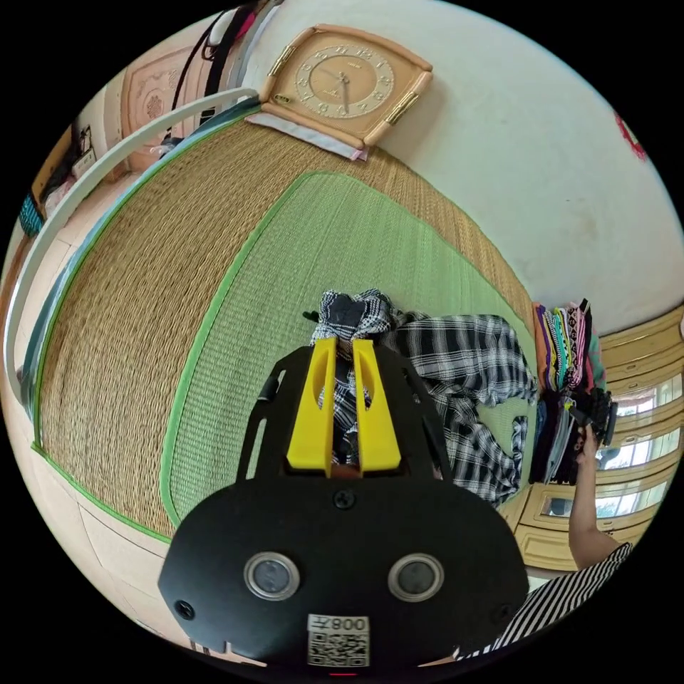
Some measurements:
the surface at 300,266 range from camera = 26.2 cm
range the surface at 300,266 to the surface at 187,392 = 21.5 cm
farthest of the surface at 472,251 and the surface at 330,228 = the surface at 472,251
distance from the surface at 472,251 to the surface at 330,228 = 49.1 cm
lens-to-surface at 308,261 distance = 26.9 cm
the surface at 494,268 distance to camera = 57.9 cm
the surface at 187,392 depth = 17.5 cm
